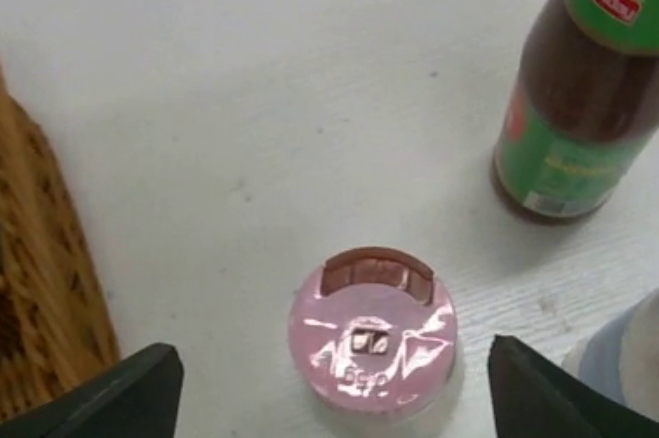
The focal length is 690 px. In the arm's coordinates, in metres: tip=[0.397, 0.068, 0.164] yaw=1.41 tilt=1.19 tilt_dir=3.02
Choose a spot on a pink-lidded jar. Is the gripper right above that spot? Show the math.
Pink-lidded jar: at (374, 318)
Going straight down, the gripper lands at: (351, 382)
Error right in the image ≈ 0.006 m
Error up in the image ≈ 0.017 m
Image right, in the arm's axes = (cos(yaw), sin(yaw)) = (cos(1.41), sin(1.41)) = (0.160, 0.987)
Image up, in the arm's axes = (-sin(yaw), cos(yaw)) = (-0.987, 0.160)
Move = error right · image right + error up · image up = 0.006 · (0.160, 0.987) + 0.017 · (-0.987, 0.160) = (-0.016, 0.009) m
New position = tip + move = (0.397, 0.068) + (-0.016, 0.009) = (0.381, 0.077) m
Length of the move = √((-0.016)² + 0.009²) = 0.018 m
Lined up (within 0.02 m)? 0.018 < 0.02, so yes
